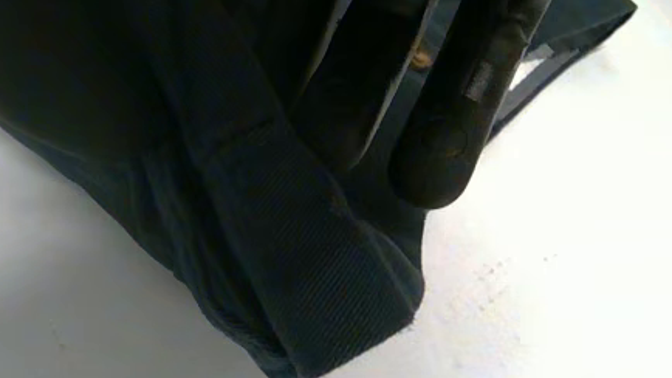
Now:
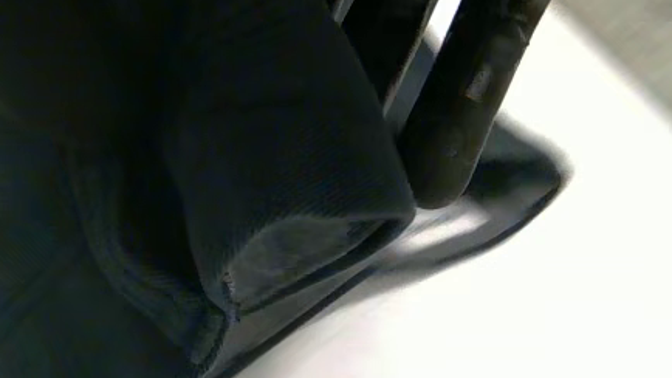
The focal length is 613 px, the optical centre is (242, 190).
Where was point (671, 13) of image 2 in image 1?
out of view
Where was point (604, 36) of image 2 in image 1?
out of view
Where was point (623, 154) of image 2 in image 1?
out of view
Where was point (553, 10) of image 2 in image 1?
out of view
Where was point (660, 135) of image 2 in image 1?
out of view
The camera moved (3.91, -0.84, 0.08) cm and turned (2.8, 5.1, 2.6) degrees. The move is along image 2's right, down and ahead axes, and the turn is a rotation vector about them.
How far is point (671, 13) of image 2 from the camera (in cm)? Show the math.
Match in image 1: out of view, so can't triangulate
Depth by eye ≈ 57.6 cm
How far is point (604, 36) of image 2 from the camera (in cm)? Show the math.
Match in image 1: out of view, so can't triangulate
Depth by eye ≈ 61.9 cm
